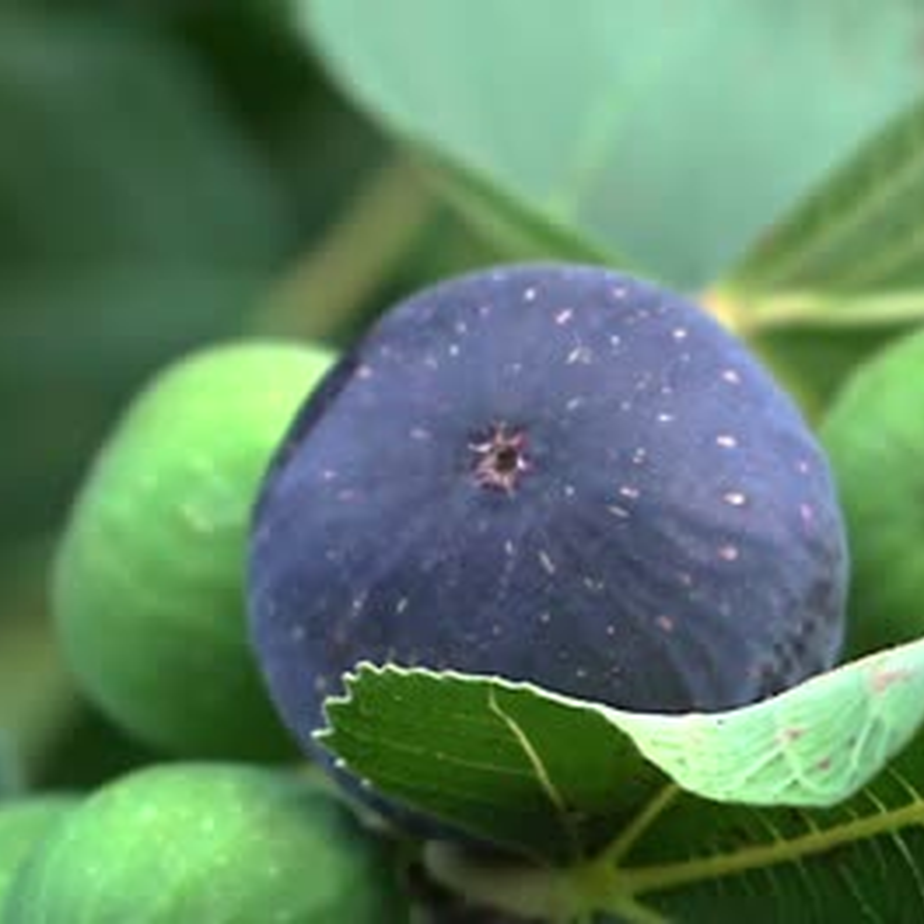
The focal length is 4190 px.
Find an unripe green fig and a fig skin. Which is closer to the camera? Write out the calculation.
Unripe green fig: pixel (180, 551), depth ≈ 35.6 cm
Fig skin: pixel (551, 505), depth ≈ 31.5 cm
Compare the depths: 31.5 < 35.6
Answer: fig skin
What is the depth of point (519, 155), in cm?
44.9
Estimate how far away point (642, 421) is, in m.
0.318
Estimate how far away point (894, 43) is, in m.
0.471
